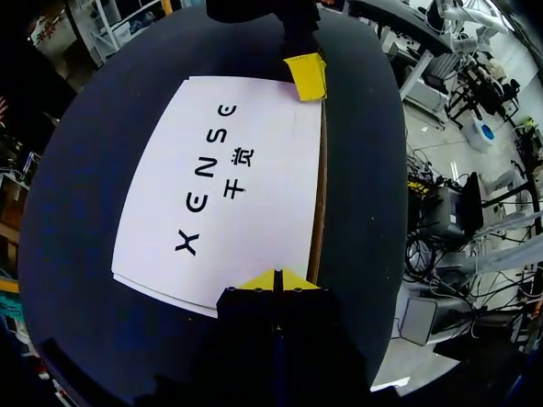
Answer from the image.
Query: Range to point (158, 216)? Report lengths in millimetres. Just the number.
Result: 125
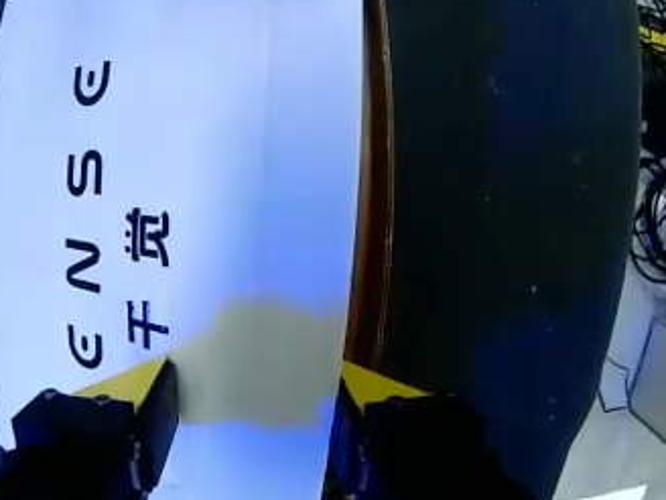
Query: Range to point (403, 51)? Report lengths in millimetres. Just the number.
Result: 141
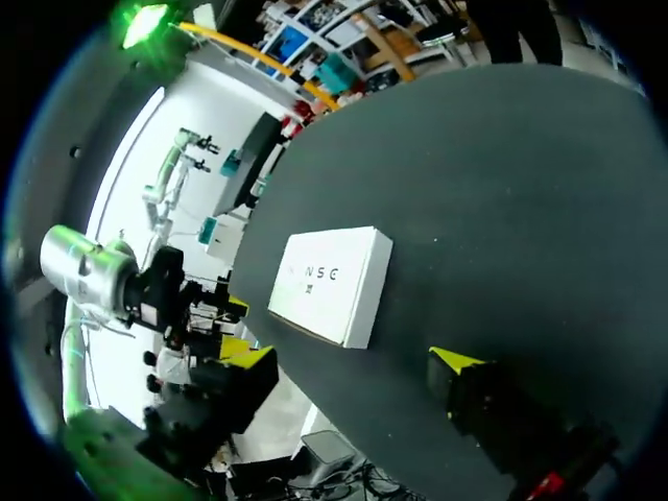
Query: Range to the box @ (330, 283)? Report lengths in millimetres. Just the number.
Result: 286
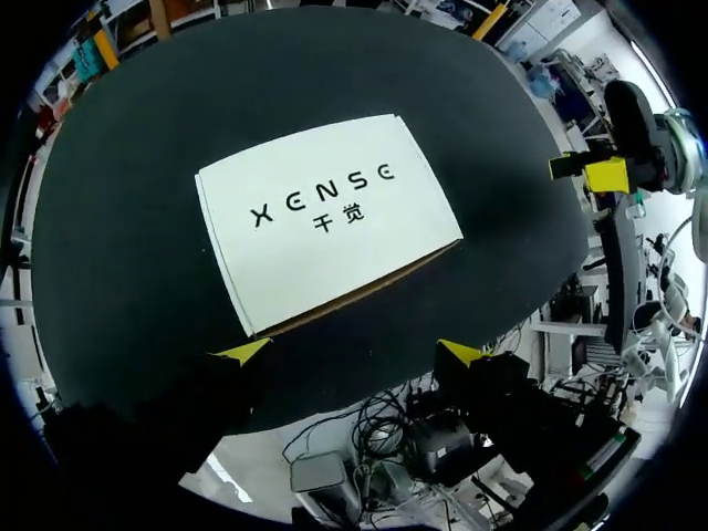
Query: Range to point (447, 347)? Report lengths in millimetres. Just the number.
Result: 83
